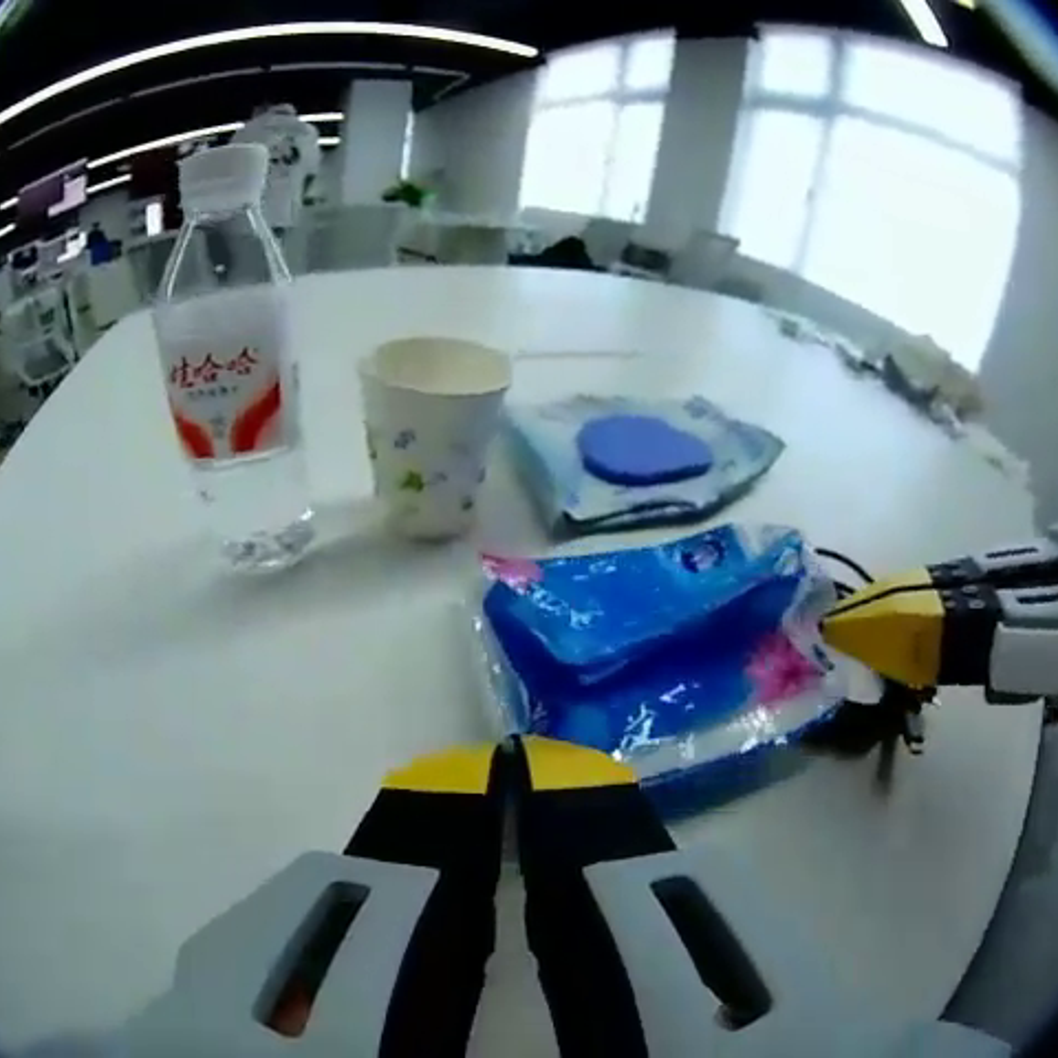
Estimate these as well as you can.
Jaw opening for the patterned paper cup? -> 5.4 centimetres
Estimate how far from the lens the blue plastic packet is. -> 14.2 centimetres
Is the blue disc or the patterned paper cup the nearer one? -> the patterned paper cup
